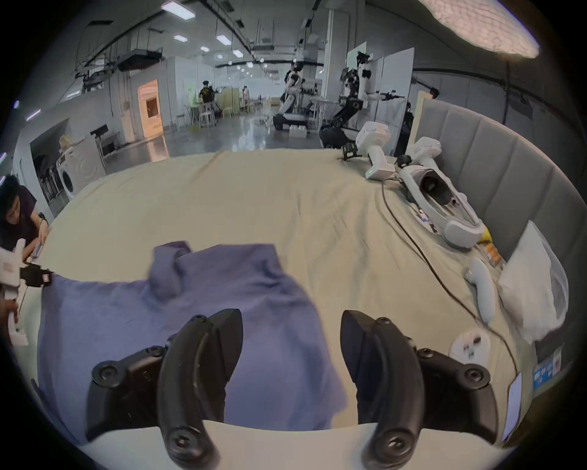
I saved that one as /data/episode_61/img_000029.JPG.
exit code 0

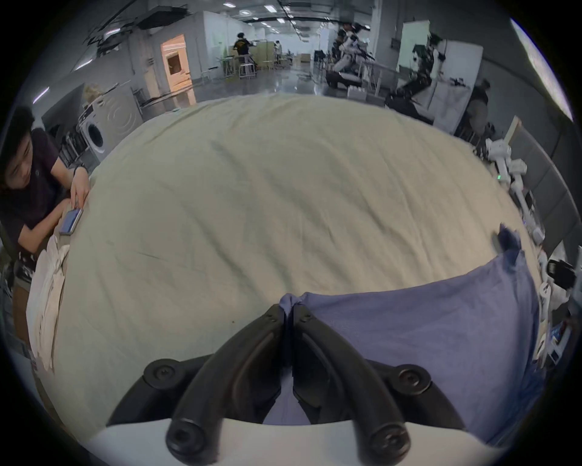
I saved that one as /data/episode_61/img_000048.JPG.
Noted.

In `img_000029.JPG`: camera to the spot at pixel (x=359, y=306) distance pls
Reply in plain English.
The depth is 18.9 centimetres.
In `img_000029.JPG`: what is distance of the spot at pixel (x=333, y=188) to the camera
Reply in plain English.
The spot at pixel (x=333, y=188) sits about 39.7 centimetres away.
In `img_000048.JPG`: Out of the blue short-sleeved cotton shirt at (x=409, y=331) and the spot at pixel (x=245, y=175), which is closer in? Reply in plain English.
Should be the blue short-sleeved cotton shirt at (x=409, y=331).
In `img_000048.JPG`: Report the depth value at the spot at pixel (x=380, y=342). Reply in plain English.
Approximately 11.6 centimetres.
